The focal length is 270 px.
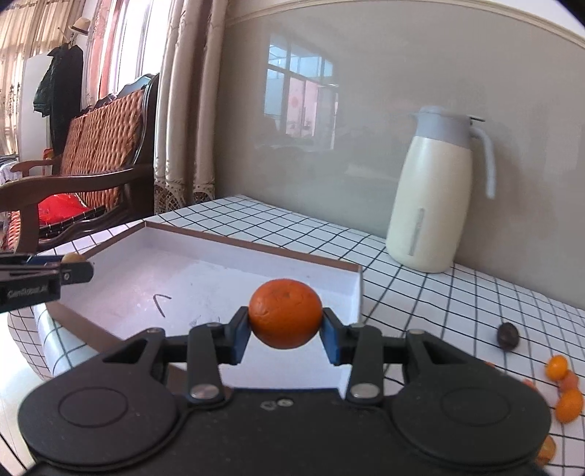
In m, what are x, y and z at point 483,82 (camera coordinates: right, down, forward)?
(0.370, -0.311, 0.336)

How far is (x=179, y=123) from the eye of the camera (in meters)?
0.646

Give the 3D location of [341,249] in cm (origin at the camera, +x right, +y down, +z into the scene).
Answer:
(9.7, 0.2, 47.3)

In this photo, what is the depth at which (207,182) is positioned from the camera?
0.744m

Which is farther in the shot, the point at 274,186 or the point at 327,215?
the point at 274,186

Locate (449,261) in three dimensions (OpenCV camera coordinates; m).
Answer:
(0.284, 0.023, 0.411)

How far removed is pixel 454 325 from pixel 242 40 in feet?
2.726

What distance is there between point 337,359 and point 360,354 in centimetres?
2.4

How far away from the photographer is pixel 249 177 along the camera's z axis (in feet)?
2.368

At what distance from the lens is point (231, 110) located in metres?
0.696

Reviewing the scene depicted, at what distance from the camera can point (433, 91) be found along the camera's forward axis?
15.86 inches

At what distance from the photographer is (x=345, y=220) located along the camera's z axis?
595 millimetres

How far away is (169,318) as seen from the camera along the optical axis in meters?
0.267

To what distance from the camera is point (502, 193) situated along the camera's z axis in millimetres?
382

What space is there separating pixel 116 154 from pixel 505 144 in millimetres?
1133

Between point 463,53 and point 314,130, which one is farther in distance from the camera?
point 314,130

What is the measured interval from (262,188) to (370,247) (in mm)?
346

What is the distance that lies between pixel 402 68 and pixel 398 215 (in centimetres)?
30.7

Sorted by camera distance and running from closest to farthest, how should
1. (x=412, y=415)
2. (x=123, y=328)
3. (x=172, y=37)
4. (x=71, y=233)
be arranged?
(x=412, y=415)
(x=123, y=328)
(x=172, y=37)
(x=71, y=233)

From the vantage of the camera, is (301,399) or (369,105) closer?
(301,399)

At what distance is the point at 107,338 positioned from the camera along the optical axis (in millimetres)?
178

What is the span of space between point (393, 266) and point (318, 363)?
25.8 centimetres

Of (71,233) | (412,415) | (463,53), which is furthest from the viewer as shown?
(71,233)
